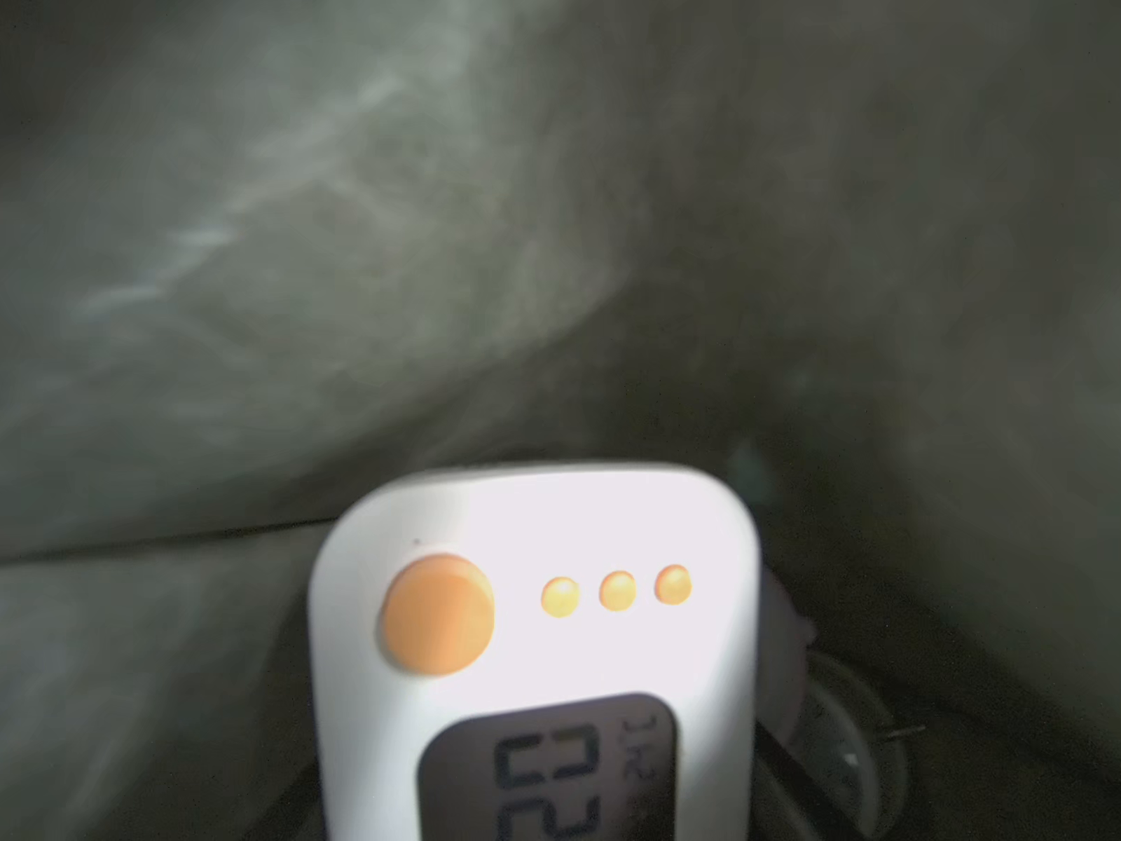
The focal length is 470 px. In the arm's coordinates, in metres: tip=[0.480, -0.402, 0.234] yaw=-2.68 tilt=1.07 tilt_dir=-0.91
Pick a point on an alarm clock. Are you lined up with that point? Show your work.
Alarm clock: pixel (536, 605)
Where the gripper would land if lowered vertically: (514, 702)
Offset right in the image ≈ 0.017 m
Offset up in the image ≈ 0.009 m
Image right, in the arm's axes = (cos(yaw), sin(yaw)) = (cos(-2.68), sin(-2.68)) = (-0.895, -0.445)
Image up, in the arm's axes = (-sin(yaw), cos(yaw)) = (0.445, -0.895)
Move = offset right × image right + offset up × image up = 0.017 × (-0.895, -0.445) + 0.009 × (0.445, -0.895) = (-0.011, -0.016) m
Target = tip + move = (0.480, -0.402) + (-0.011, -0.016) = (0.469, -0.418) m
Distance to move = √((-0.011)² + (-0.016)²) = 0.019 m
Lined up (within 0.02 m)? 0.019 < 0.02, so yes
